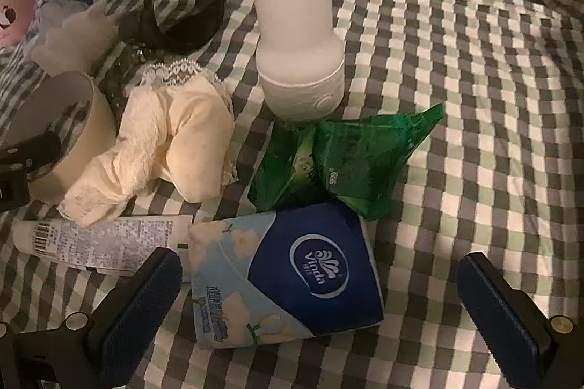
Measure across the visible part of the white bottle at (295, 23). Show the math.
Real size ~ 3.2 cm
Edge pixels: (257, 28), (333, 20)
Apparent size = sqrt((333 - 257)**2 + (28 - 20)**2) = 76 px
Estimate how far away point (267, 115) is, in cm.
17.9
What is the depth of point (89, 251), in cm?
13.3
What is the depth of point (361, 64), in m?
0.19
